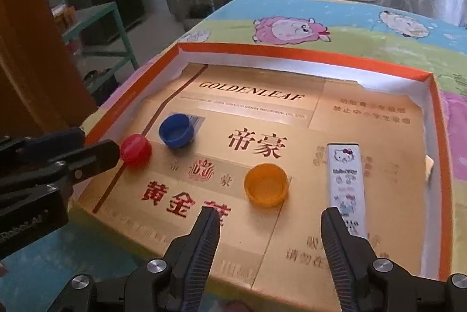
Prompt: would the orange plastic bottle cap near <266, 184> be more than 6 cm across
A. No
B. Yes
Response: A.

